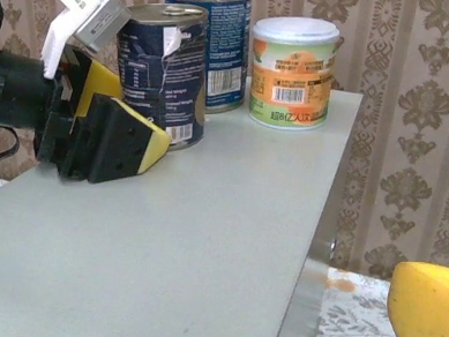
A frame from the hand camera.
- If you average the pixel positions of the blue-labelled can at [163, 76] and the orange can at [292, 70], is the result to the right or left of the orange can at [292, 70]?
a) right
b) left
- b
- Is the orange can at [292, 70] closer to the image's right edge than to its left edge?
a) yes
b) no
- a
